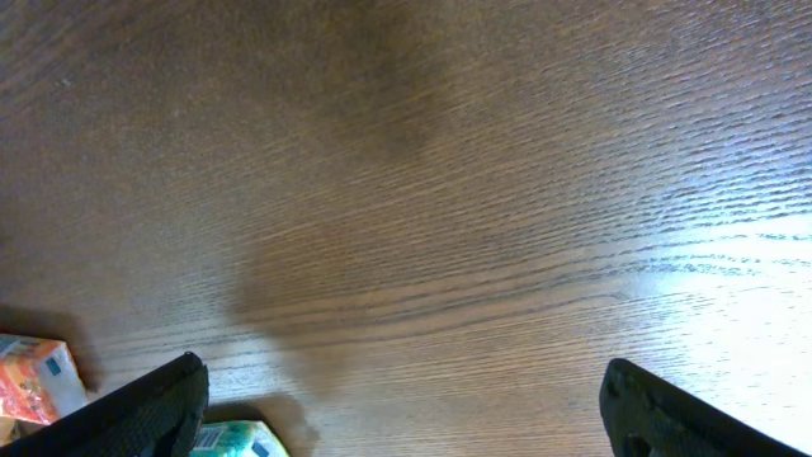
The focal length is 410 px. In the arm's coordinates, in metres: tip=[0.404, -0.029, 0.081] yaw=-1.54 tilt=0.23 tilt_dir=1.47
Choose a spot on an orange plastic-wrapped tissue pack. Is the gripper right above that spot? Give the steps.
Orange plastic-wrapped tissue pack: pixel (43, 394)
Going straight down, the gripper lands at: (450, 230)
Offset right in the picture ≈ -0.250 m
Offset up in the picture ≈ -0.129 m
Picture right, in the arm's axes = (cos(yaw), sin(yaw)) = (cos(-1.54), sin(-1.54)) = (0.031, -1.000)
Picture up, in the arm's axes = (-sin(yaw), cos(yaw)) = (1.000, 0.031)
Move = offset right · picture right + offset up · picture up = -0.250 · (0.031, -1.000) + (-0.129) · (1.000, 0.031) = (-0.137, 0.246) m
New position = tip + move = (0.404, -0.029) + (-0.137, 0.246) = (0.267, 0.217) m
Length of the move = √((-0.137)² + 0.246²) = 0.282 m
Lined up (within 0.02 m)? 0.282 ≥ 0.02, so no
